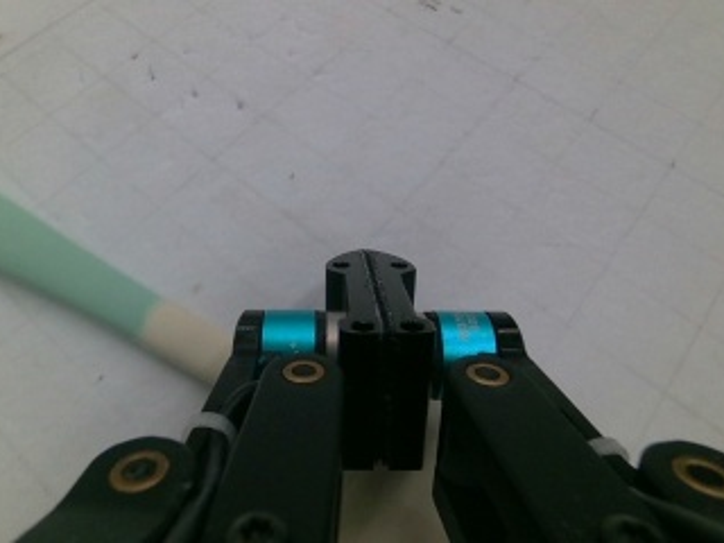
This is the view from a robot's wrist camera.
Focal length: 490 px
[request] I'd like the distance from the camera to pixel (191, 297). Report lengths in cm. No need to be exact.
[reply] Looks like 11 centimetres.
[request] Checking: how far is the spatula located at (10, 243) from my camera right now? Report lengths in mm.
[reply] Its depth is about 115 millimetres.
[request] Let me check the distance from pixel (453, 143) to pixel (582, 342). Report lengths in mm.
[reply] I'd say 62 millimetres.
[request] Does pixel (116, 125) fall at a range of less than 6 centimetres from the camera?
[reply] No.
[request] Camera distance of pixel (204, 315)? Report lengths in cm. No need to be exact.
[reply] That's 11 centimetres.
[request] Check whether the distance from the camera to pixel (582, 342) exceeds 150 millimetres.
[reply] No.
